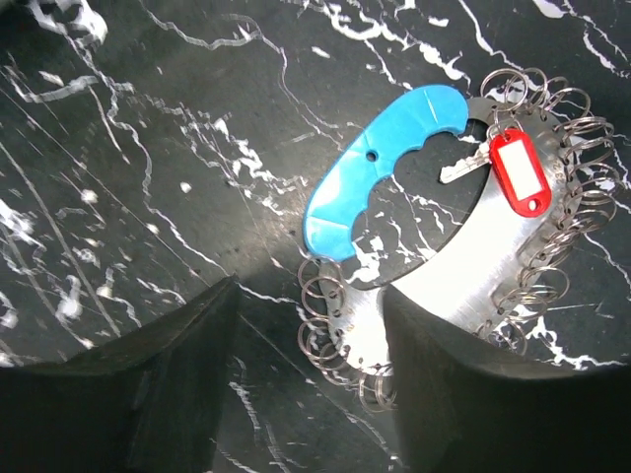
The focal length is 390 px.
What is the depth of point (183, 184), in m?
0.20
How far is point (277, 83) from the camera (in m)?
0.20
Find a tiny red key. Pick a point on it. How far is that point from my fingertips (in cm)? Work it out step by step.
Where the fingertips would meet: pixel (303, 288), depth ≈ 14.9 cm
Tiny red key: pixel (516, 163), depth ≈ 20.6 cm
Ahead = object depth - fingertip depth = 20.6 - 14.9 = 5.7 cm
Right of the fingertips ≈ 11.3 cm
Down from the fingertips ≈ -6.0 cm
Distance = sqrt(ahead^2 + right^2 + down^2) = sqrt(5.7^2 + 11.3^2 + (-6.0)^2) = 14.0 cm
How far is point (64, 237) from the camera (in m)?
0.19
